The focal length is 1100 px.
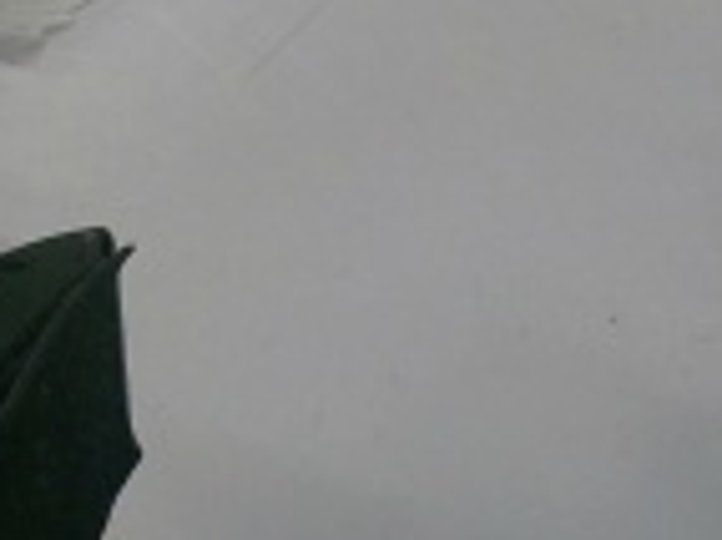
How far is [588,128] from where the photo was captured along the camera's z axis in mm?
208

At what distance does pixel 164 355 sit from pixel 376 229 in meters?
0.043

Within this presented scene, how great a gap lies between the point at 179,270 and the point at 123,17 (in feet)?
0.319

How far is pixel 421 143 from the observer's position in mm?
212

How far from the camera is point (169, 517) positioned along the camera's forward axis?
156mm

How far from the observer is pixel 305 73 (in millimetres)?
236

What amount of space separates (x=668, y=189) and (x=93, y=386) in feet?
0.422

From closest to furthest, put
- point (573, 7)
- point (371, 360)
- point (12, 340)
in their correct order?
point (12, 340) → point (371, 360) → point (573, 7)

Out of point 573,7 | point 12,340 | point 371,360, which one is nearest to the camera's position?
point 12,340

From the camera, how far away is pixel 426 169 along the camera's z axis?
0.206 meters

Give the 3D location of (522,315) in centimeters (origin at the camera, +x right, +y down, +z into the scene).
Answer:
(2.6, 0.7, 17.5)

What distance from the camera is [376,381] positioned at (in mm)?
170

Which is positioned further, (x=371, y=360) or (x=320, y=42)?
(x=320, y=42)

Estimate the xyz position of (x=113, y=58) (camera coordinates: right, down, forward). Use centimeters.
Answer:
(-5.6, -4.9, 25.3)

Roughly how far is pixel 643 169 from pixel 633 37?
4.4 centimetres

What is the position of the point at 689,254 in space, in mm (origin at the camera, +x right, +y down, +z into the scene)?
(54, -2, 180)

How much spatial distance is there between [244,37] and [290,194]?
0.196ft

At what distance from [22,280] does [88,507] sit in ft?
0.063

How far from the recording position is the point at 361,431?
0.163m

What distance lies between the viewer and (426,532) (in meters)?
0.148

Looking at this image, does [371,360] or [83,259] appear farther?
[371,360]

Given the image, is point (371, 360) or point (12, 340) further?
point (371, 360)

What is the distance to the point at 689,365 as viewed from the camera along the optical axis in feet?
0.533
